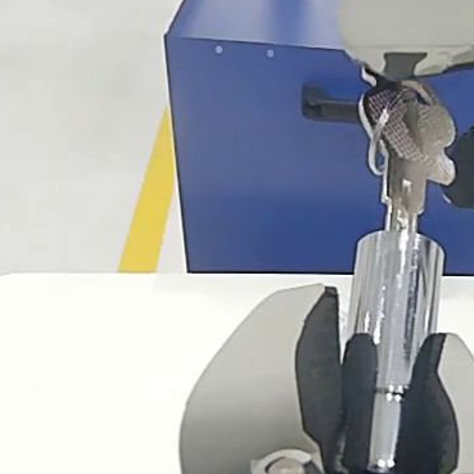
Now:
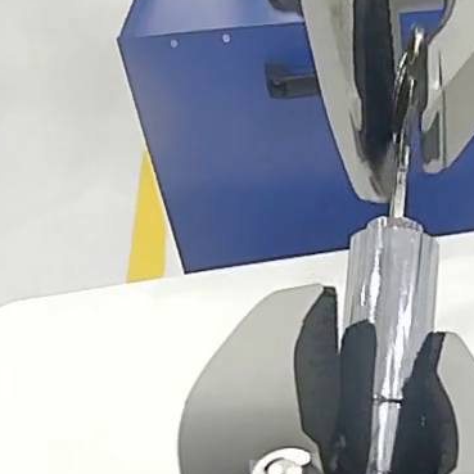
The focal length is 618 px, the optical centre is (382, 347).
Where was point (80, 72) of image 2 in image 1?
[103, 55]
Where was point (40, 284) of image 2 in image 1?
[30, 257]
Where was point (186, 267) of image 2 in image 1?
[191, 266]
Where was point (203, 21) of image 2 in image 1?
[248, 32]
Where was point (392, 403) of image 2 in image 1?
moved
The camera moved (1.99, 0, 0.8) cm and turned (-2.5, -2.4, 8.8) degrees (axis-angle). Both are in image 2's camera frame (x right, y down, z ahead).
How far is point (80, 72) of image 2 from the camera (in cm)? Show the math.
Same point in image 1: (103, 55)
Lens distortion: too large to triangulate
Depth ≈ 276.2 cm
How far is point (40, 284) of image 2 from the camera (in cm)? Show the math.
Same point in image 1: (30, 257)
Lens distortion: too large to triangulate
Depth ≈ 163.0 cm
